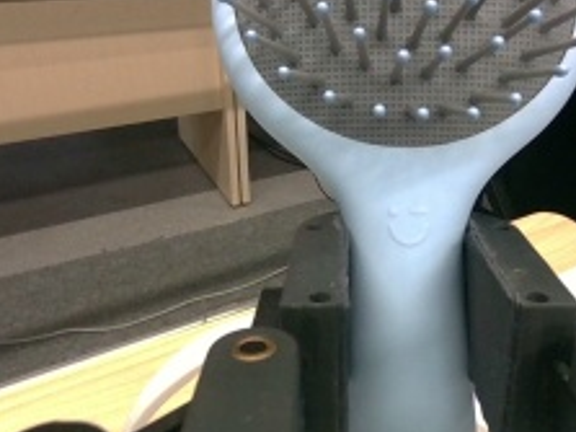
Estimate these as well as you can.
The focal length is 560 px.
Looking at this photo, what's the depth of the hairbrush at pixel (x=411, y=259)?
9.1 cm.
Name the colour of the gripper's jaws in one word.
Black
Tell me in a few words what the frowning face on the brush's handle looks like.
It's a smiling face, not frowning.
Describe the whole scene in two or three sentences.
A hairbrush is held upright between the dark jaws of a gripper, with its bristles at the top of the view. Behind it are a light wooden piece of furniture and a grey floor with a thin cable running across it. A pale wooden surface is visible below.
